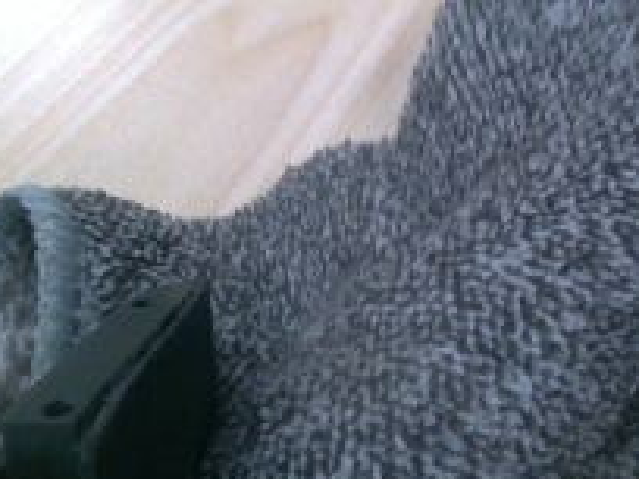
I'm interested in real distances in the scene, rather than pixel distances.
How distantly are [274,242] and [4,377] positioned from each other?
0.047 metres

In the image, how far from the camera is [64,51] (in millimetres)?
171

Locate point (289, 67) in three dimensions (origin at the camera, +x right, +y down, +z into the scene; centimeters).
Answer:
(-0.6, -4.0, 16.1)

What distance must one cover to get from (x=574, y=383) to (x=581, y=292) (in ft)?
0.036

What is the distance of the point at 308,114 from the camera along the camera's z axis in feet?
0.509

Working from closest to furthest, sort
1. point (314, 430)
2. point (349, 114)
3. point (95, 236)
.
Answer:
point (314, 430), point (95, 236), point (349, 114)

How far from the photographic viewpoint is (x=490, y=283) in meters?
0.082

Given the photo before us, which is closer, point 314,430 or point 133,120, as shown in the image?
point 314,430

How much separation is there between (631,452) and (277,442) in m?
0.047

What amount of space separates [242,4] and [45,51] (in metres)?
0.048

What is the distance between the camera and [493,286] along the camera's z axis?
0.082 meters

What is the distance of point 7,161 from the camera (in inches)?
6.25

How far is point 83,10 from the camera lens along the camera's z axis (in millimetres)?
176

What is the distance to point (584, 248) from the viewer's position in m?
0.081

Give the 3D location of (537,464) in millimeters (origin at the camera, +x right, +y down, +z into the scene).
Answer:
(25, 26, 74)

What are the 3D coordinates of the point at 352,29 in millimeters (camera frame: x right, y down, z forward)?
(8, -50, 164)

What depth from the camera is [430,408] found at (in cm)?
7.7

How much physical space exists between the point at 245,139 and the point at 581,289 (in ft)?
0.306

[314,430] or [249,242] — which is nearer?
[314,430]

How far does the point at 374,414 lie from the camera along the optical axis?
79 millimetres

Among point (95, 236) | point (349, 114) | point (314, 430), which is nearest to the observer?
point (314, 430)

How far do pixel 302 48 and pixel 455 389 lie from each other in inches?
4.24

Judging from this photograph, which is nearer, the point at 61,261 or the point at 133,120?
the point at 61,261
